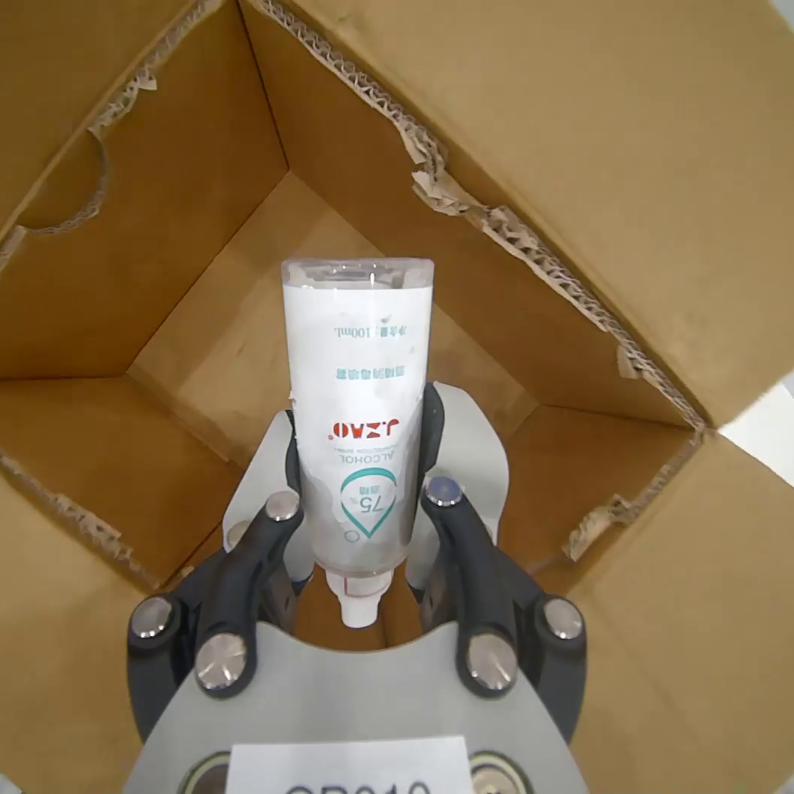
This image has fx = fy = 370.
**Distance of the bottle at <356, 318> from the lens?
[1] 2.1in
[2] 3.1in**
[2]

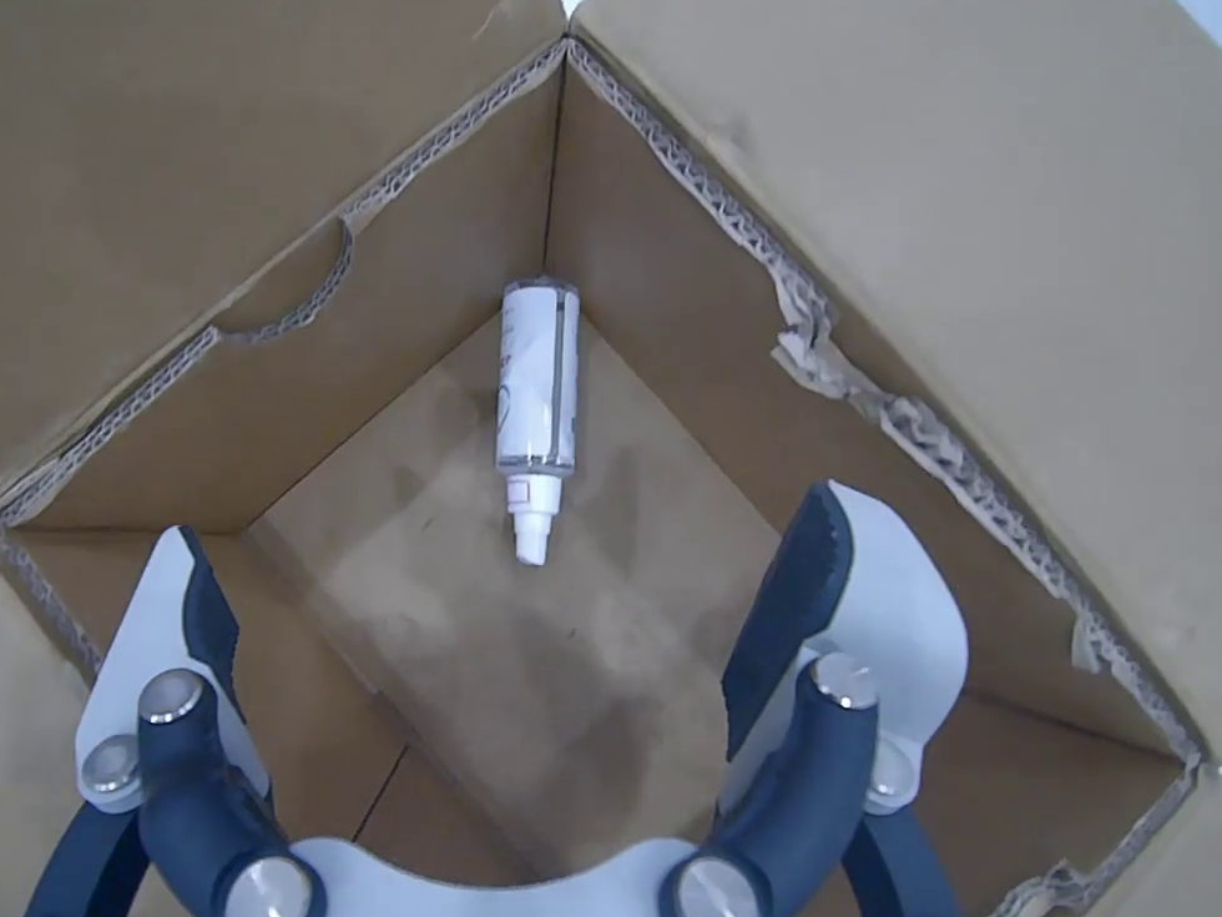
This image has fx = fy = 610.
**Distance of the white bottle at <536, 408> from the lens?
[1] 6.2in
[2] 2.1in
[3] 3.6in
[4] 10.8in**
[4]

